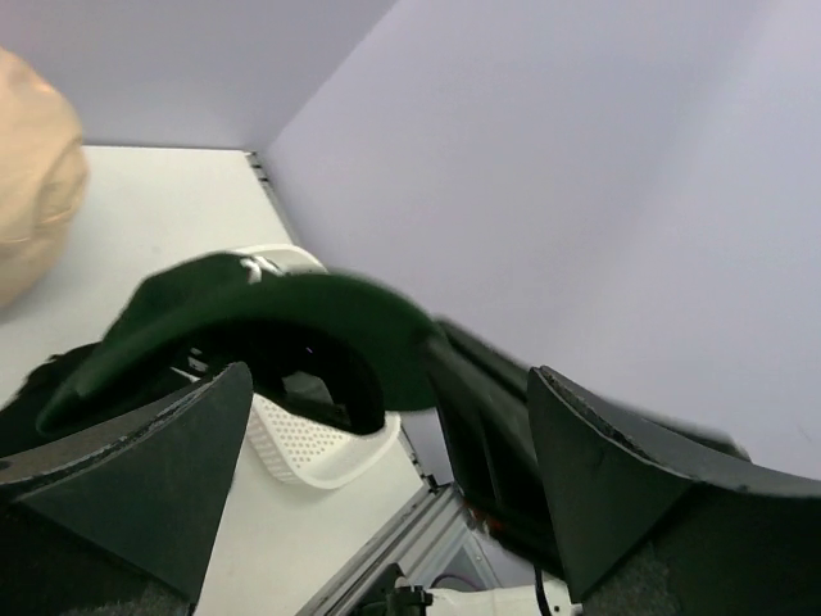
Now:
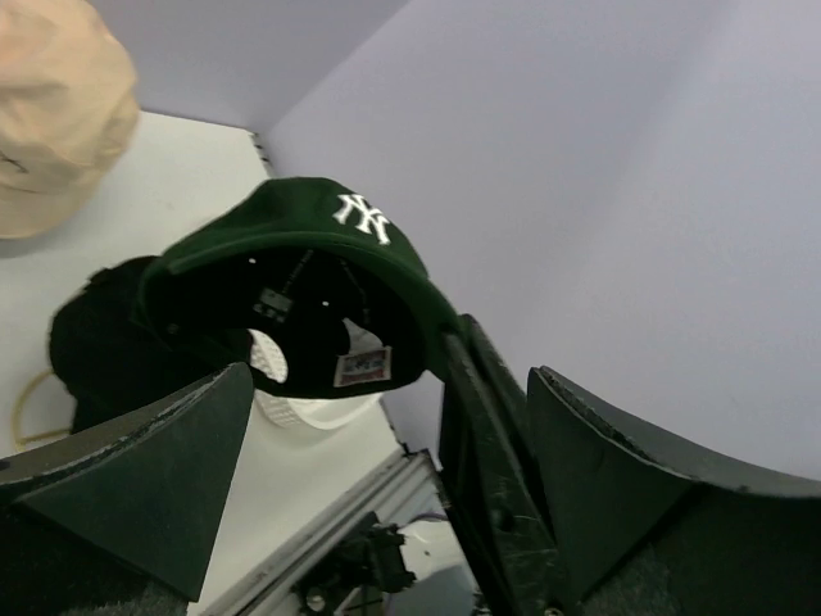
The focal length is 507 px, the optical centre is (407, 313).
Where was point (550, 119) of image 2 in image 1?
[573, 119]
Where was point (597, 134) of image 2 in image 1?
[628, 132]
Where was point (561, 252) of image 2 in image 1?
[592, 269]
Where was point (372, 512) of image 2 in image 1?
[395, 564]
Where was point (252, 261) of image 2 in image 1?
hidden
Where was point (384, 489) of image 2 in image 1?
[408, 534]
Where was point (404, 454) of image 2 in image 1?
[431, 489]
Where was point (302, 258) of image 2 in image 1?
hidden
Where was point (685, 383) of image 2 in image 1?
[747, 416]
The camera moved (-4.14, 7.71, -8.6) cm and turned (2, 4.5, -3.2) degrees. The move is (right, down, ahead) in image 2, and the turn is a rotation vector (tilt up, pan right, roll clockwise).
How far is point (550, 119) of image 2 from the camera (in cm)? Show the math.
Match in image 1: (573, 119)
Lens distortion: small
With the camera's turn undone = (573, 119) rotated by (-2, -4.5, 3.2) degrees = (538, 151)
Disparity in y = 151 - 119 = 32 px
Pixels from centre = 151 - 313 = -162 px
Depth = (focal length × move down - pixels from centre × move ahead) / disparity = (507 × 7.71 - (-162) × (-8.6)) / 32 = (3908.97 - 1393.2) / 32 = 2515.77 / 32 = 78.6 cm
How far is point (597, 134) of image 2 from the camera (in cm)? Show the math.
Match in image 1: (628, 132)
Lens distortion: small
With the camera's turn undone = (628, 132) rotated by (-2, -4.5, 3.2) degrees = (589, 168)
Disparity in y = 168 - 134 = 34 px
Pixels from centre = 168 - 313 = -145 px
Depth = (focal length × move down - pixels from centre × move ahead) / disparity = (507 × 7.71 - (-145) × (-8.6)) / 34 = (3908.97 - 1247) / 34 = 2661.97 / 34 = 78.3 cm
